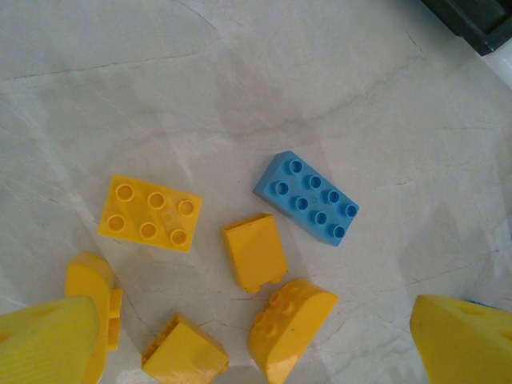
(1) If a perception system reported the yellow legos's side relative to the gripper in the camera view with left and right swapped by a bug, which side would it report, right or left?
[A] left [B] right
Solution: B
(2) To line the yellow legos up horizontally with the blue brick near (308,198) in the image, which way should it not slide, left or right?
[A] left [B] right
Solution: A
